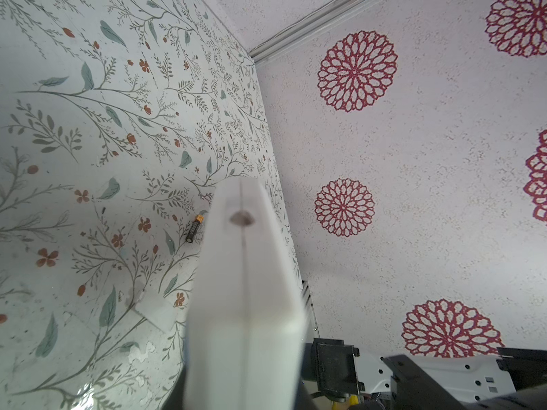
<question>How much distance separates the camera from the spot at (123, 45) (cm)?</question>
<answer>~25.6 cm</answer>
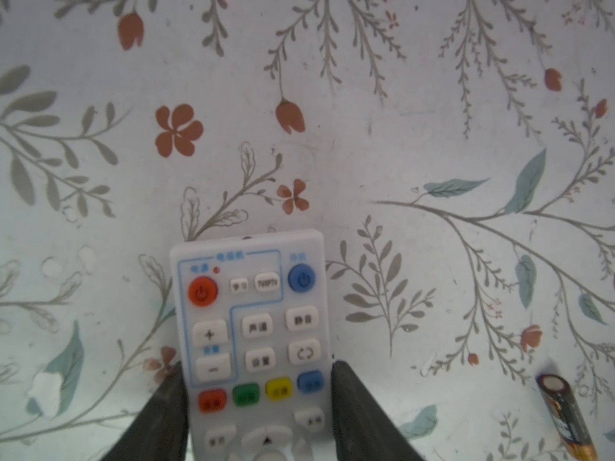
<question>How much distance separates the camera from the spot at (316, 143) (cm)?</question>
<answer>~9.6 cm</answer>
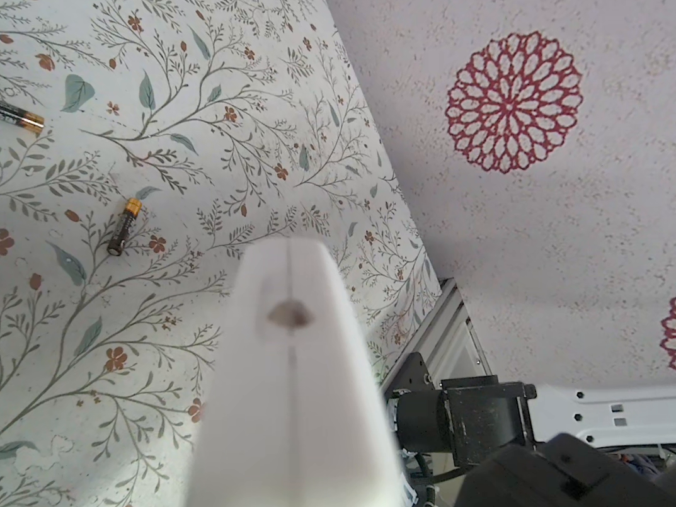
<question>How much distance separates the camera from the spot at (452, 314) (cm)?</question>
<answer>~70.4 cm</answer>
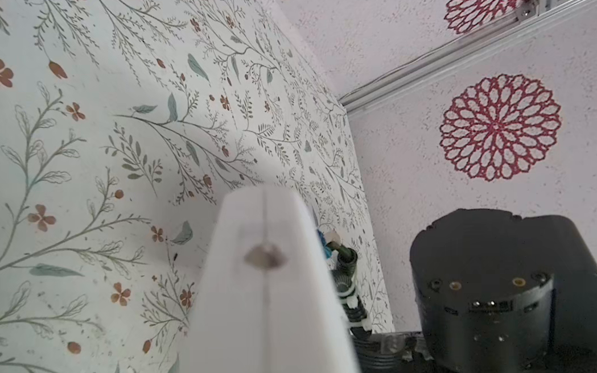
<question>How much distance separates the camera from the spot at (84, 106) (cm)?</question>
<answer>~25.1 cm</answer>
